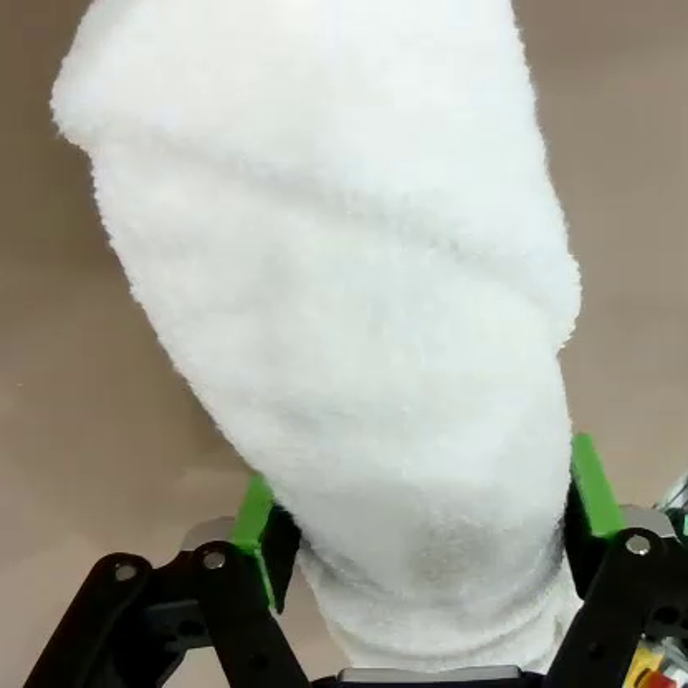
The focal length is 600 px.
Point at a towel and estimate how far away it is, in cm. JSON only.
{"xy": [339, 275], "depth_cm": 8.7}
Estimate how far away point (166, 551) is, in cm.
15.0
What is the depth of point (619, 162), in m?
0.225
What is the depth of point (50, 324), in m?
0.124
